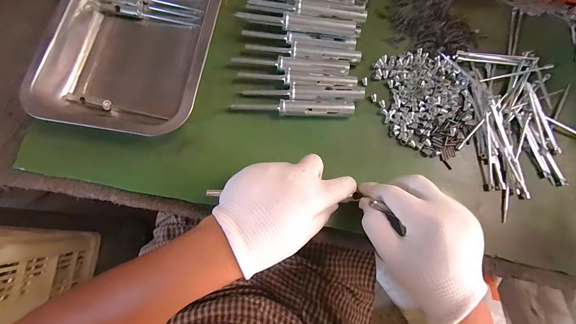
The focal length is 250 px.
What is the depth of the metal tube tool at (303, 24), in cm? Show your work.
Opposite edges: (235, 15), (355, 30)
Real span across the line of sight ~ 14.9 cm
Apparent span = sqrt((355 - 235)**2 + (30 - 15)**2) = 121 px
Depth = focal length * real span / apparent span = 250 * 14.9 / 121 = 30.8 cm
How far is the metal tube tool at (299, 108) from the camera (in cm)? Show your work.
Opposite edges: (228, 106), (355, 109)
Real span across the line of sight ~ 15.0 cm
Apparent span = sqrt((355 - 228)**2 + (109 - 106)**2) = 127 px
Depth = focal length * real span / apparent span = 250 * 15.0 / 127 = 29.5 cm
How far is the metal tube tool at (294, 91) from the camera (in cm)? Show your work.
Opposite edges: (241, 91), (364, 93)
Real span across the line of sight ~ 14.7 cm
Apparent span = sqrt((364 - 241)**2 + (93 - 91)**2) = 123 px
Depth = focal length * real span / apparent span = 250 * 14.7 / 123 = 29.9 cm
